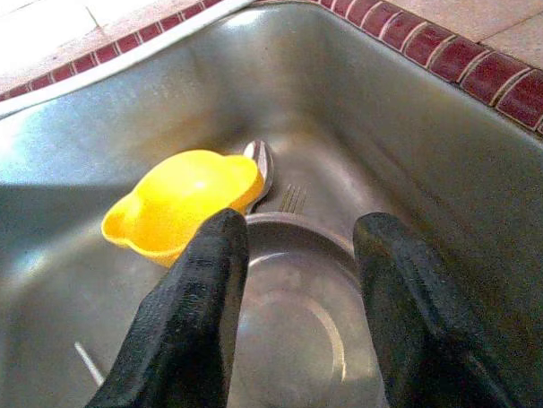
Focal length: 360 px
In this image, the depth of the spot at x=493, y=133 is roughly 5.6 inches.
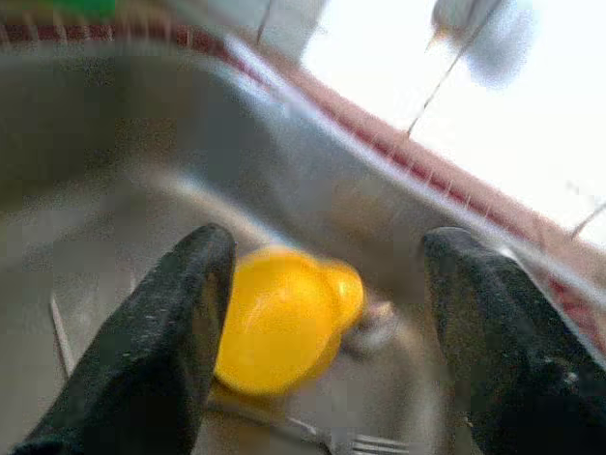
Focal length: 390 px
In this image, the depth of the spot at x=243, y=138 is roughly 14.1 inches.
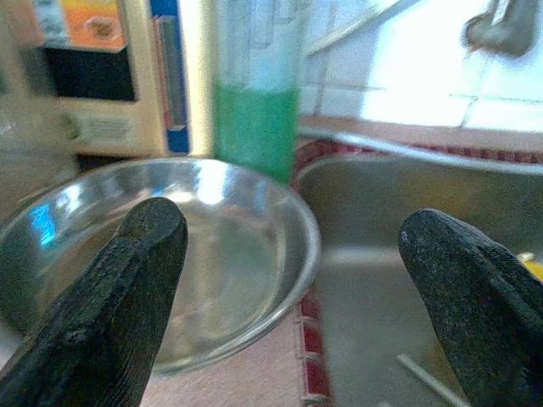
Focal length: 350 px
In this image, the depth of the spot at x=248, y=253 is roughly 8.5 inches.
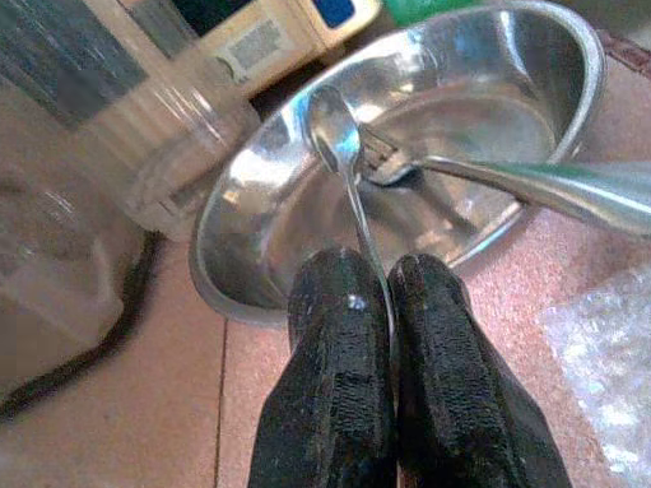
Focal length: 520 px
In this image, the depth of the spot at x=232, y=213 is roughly 9.0 inches.
